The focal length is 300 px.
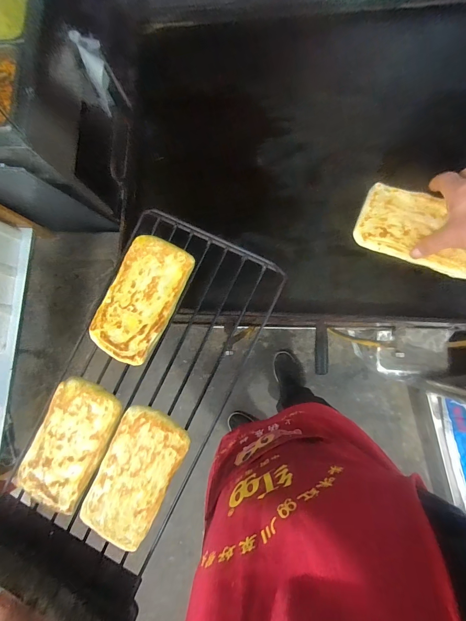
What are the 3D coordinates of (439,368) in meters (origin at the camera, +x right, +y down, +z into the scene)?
(0.775, 0.217, 1.135)

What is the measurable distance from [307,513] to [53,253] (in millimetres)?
1541

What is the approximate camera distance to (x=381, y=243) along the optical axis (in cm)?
42.6

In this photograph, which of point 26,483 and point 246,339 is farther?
point 246,339

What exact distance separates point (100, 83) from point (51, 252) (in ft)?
2.440

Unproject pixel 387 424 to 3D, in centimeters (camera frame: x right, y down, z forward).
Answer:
(65.8, 48.4, 128.6)

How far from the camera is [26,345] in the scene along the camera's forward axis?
4.556 feet

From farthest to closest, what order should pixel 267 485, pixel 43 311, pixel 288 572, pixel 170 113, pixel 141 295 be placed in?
pixel 43 311, pixel 170 113, pixel 141 295, pixel 267 485, pixel 288 572

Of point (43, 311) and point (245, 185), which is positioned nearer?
point (245, 185)

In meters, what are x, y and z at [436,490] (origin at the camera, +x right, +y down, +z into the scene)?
(0.836, 0.741, 1.242)

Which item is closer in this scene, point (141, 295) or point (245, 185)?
point (141, 295)

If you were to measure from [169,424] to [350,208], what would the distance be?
39.7 cm

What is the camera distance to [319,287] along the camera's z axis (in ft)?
1.473

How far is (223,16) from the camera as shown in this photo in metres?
0.491

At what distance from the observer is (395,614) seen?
19.1cm

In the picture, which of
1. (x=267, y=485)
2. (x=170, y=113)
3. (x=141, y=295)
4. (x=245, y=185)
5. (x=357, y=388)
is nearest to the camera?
(x=267, y=485)

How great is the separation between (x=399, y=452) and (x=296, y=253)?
123.7cm

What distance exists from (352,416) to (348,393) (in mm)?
108

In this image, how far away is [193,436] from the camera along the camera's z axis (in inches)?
50.14

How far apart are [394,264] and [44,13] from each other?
1.260 m

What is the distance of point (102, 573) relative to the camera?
39.8cm

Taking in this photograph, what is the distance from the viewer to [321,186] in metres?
0.449

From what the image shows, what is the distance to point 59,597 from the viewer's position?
1.208 feet
